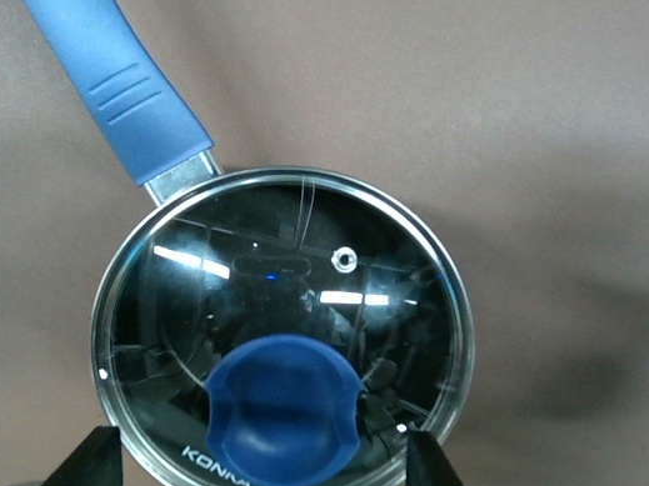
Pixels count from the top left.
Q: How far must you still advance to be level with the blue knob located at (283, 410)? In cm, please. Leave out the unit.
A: 1.7
